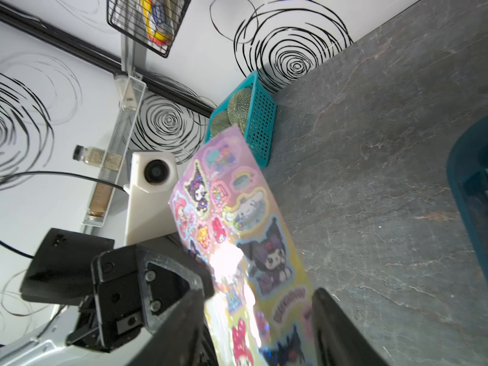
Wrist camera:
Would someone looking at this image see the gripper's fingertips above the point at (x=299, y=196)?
No
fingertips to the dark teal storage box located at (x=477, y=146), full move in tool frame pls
207 millimeters to the right, 29 millimeters up and 126 millimeters forward
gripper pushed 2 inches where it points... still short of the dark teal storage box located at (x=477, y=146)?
Yes
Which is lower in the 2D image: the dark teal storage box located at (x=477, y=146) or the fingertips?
The fingertips
